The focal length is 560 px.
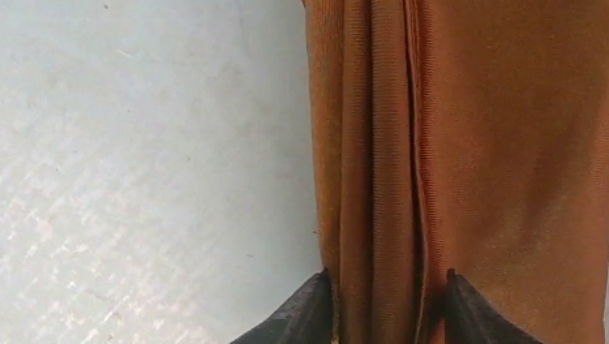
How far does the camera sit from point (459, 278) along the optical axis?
137 millimetres

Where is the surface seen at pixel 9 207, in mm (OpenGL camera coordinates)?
(-67, -9, -141)

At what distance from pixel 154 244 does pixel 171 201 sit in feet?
0.039

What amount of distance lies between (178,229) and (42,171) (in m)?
0.033

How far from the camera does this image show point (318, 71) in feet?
0.443

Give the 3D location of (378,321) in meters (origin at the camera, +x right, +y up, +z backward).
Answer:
(0.019, -0.038, -0.138)

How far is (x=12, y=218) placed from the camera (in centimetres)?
14.1

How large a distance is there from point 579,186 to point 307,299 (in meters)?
0.081

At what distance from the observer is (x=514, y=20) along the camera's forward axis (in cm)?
14.1

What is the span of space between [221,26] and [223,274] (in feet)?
0.201

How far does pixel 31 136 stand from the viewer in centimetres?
13.9

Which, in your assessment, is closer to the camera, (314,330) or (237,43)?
(314,330)

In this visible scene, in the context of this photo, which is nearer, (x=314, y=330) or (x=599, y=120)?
(x=314, y=330)

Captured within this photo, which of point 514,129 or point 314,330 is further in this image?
point 514,129

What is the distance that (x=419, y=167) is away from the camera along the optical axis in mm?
138

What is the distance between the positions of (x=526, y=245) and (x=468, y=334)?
0.056m

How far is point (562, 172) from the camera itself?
14.5 centimetres

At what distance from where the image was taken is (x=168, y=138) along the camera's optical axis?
0.142 meters

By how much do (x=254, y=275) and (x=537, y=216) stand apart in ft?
0.257

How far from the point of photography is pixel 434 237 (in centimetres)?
14.1

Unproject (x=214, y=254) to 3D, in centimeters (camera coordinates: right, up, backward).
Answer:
(-2.2, -2.1, -14.8)
